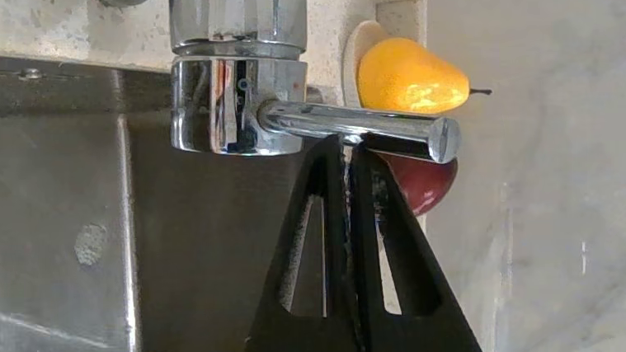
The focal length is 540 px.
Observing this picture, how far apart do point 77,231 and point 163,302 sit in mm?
111

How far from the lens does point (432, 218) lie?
0.548m

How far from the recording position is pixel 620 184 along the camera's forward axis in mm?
476

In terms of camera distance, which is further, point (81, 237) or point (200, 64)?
point (81, 237)

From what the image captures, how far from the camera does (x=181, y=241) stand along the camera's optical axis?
1.683ft

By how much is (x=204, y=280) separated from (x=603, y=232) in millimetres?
366

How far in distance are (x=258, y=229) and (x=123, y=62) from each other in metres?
0.274

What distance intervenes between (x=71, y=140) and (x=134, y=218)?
0.101 meters

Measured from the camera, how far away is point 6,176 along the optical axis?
1.377 feet

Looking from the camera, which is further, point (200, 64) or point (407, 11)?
point (407, 11)

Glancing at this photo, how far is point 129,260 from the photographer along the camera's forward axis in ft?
1.735

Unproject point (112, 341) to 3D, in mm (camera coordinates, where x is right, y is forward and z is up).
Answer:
(-197, 515, -163)

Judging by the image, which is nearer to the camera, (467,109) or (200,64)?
(200,64)

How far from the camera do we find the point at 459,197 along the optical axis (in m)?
0.537

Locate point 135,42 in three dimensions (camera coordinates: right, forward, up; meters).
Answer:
(-0.077, 0.228, 0.058)

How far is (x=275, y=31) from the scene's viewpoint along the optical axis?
0.175 m

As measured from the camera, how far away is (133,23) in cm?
22.5
